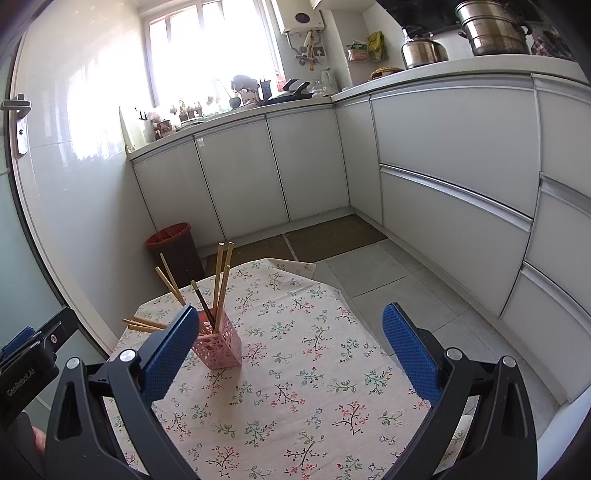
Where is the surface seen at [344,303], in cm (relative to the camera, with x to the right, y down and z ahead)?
(12.0, 13.5, 49.8)

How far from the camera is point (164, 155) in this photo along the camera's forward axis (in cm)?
103.1

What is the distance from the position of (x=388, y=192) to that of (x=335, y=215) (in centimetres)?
52.0

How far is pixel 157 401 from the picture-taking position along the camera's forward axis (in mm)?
300

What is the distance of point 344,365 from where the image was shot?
335 millimetres

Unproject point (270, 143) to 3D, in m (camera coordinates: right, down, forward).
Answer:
(-0.113, -0.541, 1.143)

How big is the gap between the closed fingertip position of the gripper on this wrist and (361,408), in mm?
262

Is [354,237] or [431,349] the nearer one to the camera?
[431,349]

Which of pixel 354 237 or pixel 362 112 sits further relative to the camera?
pixel 354 237

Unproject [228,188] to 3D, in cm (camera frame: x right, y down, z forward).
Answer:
(-35.0, -30.7, 119.9)

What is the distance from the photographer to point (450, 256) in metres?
0.643

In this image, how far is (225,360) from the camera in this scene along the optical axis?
36.2cm

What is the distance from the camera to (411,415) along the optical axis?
220 millimetres

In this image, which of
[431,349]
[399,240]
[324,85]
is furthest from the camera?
[324,85]

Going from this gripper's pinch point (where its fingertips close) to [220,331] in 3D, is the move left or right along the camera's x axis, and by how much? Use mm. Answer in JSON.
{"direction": "left", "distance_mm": 115}

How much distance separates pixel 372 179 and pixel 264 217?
2.115 ft

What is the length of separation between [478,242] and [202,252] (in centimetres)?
137.4

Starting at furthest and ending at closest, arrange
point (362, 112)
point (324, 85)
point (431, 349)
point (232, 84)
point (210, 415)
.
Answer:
point (324, 85) > point (232, 84) > point (362, 112) > point (210, 415) > point (431, 349)

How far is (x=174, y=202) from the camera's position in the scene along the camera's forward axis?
3.792 ft

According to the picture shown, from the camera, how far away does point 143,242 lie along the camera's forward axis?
100.6 cm

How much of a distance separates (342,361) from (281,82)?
1.849 meters

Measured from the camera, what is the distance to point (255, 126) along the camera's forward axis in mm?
1086

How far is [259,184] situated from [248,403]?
110.9 cm

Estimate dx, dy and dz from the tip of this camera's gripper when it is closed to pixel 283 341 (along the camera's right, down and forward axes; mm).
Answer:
(-16, 150, 280)

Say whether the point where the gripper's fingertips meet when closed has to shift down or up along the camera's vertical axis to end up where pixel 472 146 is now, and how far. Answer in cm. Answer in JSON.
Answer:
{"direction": "up", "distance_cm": 29.3}

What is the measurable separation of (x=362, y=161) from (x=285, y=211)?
527 millimetres

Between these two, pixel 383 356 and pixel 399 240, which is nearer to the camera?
pixel 383 356
